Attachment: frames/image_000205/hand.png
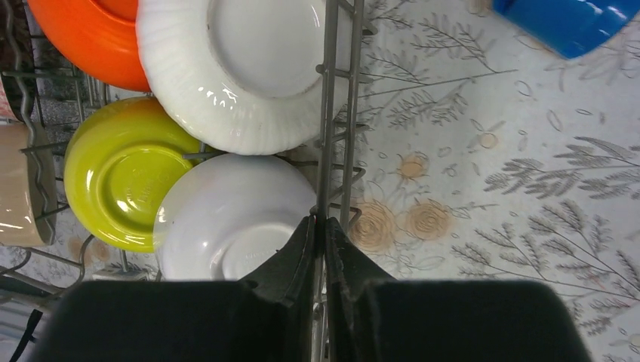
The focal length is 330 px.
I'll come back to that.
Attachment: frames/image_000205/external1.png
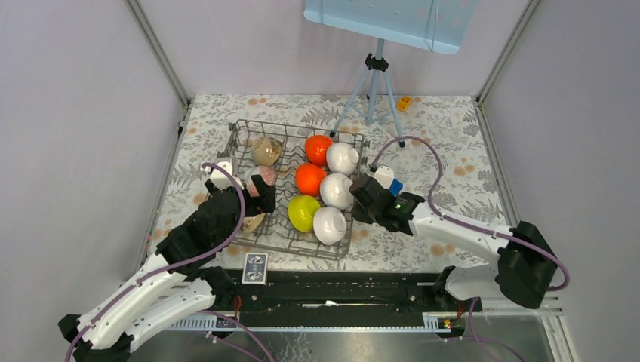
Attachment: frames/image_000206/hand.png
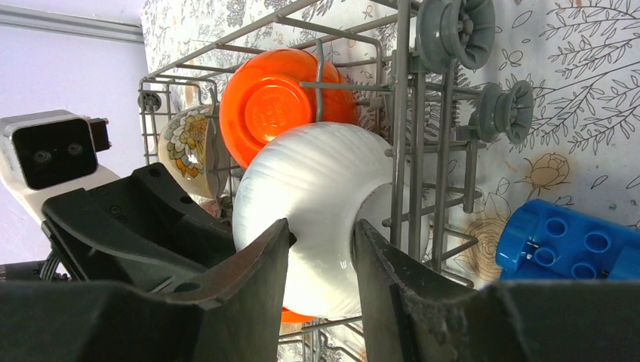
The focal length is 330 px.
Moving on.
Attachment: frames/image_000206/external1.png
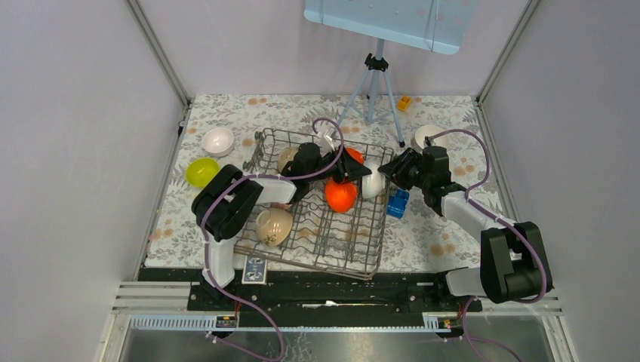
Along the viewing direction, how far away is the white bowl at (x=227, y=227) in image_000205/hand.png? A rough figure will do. 163 mm
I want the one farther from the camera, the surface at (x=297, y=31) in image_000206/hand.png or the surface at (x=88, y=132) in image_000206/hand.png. The surface at (x=297, y=31) in image_000206/hand.png
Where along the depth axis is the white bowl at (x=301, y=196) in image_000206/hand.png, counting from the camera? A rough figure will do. 157 mm
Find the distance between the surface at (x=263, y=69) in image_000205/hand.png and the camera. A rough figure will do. 144 mm
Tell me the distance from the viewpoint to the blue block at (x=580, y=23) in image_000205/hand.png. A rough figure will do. 141 mm
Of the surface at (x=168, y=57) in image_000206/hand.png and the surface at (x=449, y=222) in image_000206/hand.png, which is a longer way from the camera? The surface at (x=168, y=57) in image_000206/hand.png
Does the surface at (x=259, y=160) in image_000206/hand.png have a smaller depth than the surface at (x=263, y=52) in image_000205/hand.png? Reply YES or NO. NO
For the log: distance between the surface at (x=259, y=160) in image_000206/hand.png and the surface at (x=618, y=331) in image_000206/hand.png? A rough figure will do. 156 mm
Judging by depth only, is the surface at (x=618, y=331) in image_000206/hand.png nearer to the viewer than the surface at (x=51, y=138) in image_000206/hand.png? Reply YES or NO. YES
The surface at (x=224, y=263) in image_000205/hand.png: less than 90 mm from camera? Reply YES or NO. NO
